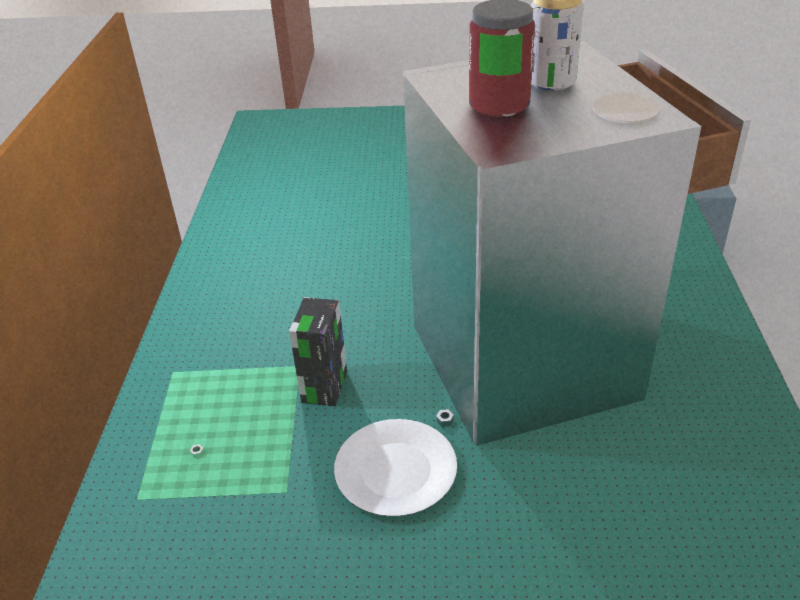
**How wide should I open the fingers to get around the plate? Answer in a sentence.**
It measures about 0.6 feet.

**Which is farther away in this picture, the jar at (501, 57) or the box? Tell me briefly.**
Looks like the box.

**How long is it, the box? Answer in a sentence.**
I'd say 0.6 feet.

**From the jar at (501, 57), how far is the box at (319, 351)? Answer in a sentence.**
They're about 1.8 feet apart.

